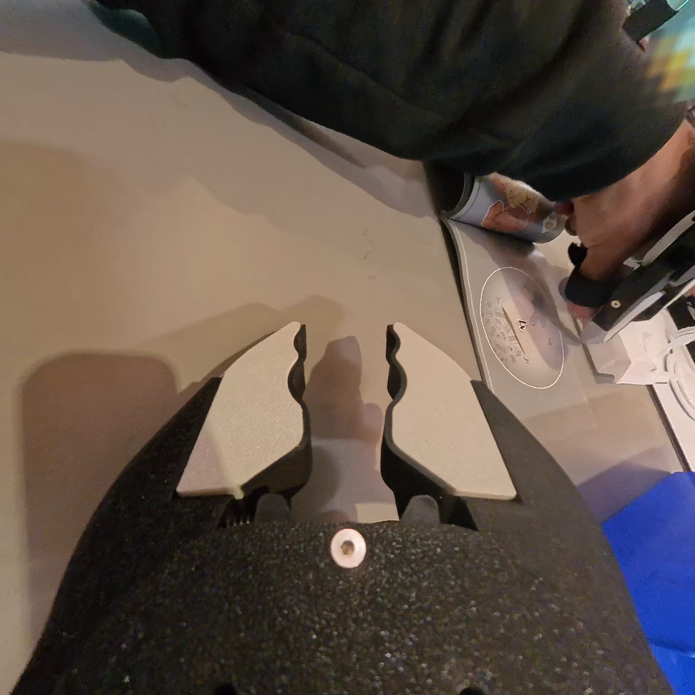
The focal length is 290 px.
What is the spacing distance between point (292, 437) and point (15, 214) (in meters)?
0.15

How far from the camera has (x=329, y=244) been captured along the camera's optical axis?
0.19 m

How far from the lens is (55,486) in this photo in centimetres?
10.0

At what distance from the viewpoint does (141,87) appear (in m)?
0.16

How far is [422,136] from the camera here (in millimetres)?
182

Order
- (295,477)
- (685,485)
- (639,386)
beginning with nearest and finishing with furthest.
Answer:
(295,477) < (685,485) < (639,386)

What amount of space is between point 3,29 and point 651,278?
1.238 ft

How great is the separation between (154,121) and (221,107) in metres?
0.04

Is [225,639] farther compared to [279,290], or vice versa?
[279,290]

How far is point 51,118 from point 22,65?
30 millimetres

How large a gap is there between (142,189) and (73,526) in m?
0.15

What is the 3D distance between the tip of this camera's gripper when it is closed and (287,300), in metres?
0.04

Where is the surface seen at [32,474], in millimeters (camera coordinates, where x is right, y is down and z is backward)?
(-106, 43, -99)

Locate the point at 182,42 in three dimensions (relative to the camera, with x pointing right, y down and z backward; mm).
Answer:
(-97, -180, -172)

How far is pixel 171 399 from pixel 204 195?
0.365ft

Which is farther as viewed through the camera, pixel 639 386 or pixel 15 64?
pixel 639 386

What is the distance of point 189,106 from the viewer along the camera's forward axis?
0.17 metres

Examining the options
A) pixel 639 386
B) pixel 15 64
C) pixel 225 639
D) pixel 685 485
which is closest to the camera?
pixel 225 639

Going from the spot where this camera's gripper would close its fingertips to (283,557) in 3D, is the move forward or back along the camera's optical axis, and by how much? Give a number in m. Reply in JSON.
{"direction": "back", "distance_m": 0.096}

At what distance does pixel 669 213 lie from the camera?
188 mm

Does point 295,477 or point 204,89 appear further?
point 204,89

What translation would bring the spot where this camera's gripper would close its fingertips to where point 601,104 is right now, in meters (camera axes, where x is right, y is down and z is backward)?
(0.135, -0.120, -0.011)

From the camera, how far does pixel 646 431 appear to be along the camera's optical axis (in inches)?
11.72

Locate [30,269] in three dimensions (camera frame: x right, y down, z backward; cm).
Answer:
(-12.5, -3.1, -11.6)

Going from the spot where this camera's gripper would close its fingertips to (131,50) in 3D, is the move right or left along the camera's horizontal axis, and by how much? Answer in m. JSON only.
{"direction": "left", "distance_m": 0.123}

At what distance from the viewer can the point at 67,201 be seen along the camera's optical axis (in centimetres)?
12.9

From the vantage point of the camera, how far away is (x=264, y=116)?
198mm
